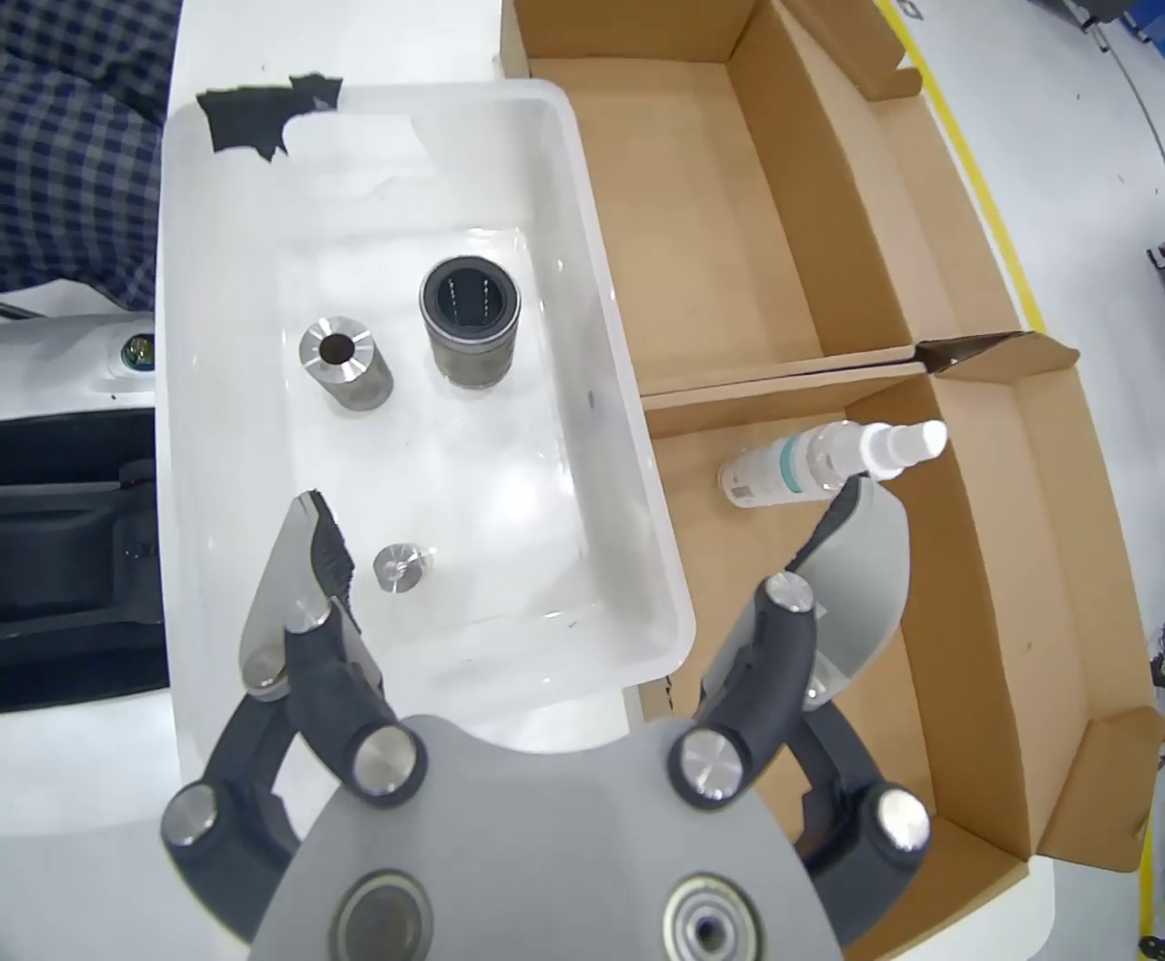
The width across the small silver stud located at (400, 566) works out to 2.6 cm.
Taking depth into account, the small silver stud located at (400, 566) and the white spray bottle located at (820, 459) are 21.5 cm apart.
